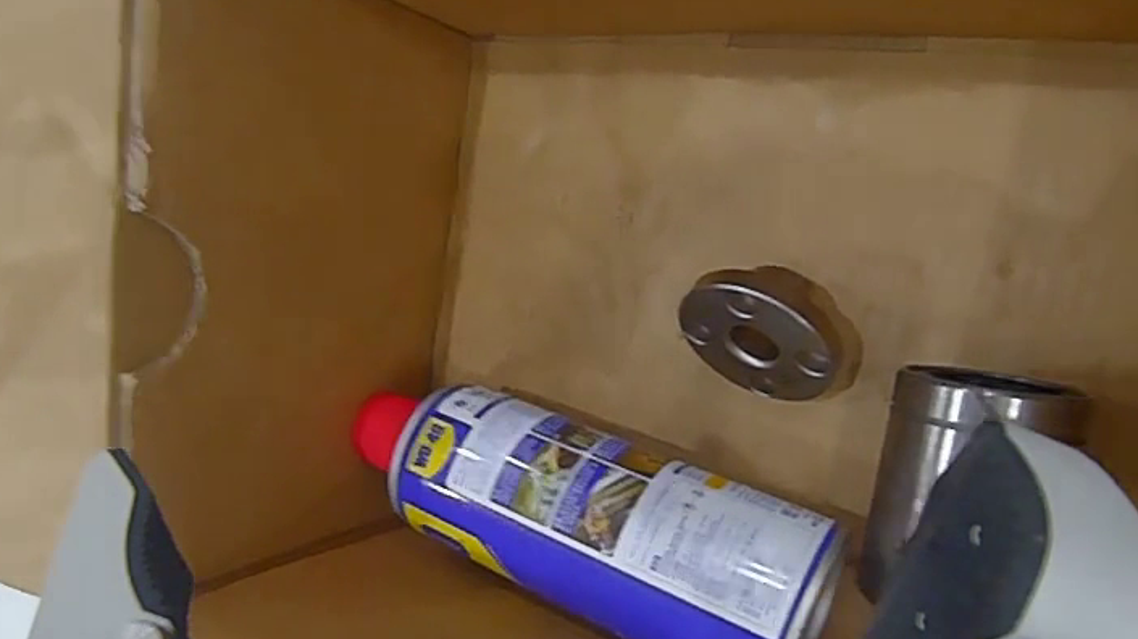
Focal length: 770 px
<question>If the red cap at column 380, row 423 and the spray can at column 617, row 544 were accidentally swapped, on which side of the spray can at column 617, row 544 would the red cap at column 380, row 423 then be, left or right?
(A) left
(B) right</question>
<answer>(B) right</answer>
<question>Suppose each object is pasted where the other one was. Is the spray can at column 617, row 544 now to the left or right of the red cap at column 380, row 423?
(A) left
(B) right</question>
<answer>(A) left</answer>
